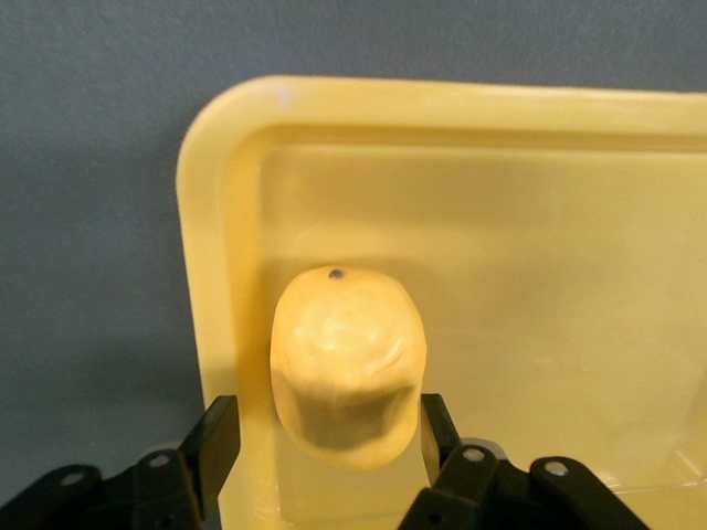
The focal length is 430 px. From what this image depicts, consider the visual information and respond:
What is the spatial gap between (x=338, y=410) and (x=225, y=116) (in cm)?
10.7

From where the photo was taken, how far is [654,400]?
24.4cm

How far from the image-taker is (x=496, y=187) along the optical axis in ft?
0.598

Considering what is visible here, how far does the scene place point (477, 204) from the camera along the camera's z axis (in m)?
0.184

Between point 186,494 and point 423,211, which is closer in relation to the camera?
point 186,494

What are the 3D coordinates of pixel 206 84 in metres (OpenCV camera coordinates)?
(-0.056, -0.069, 0.157)

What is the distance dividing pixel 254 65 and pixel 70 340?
0.471ft

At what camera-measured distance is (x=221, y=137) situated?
5.49 inches

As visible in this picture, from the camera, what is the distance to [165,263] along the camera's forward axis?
181 millimetres

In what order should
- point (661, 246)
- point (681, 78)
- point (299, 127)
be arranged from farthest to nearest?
point (661, 246), point (681, 78), point (299, 127)

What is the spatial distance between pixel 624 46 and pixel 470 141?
0.244ft

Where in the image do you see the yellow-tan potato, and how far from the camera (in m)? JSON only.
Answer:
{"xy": [348, 366], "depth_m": 0.147}

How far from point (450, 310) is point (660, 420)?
0.524 feet

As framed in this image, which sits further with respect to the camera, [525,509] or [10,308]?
[10,308]

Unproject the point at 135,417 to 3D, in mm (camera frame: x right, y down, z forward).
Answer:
(-109, 73, 209)

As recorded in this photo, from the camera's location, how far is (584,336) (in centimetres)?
21.9

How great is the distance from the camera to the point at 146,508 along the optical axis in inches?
3.42

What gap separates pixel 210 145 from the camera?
139 millimetres
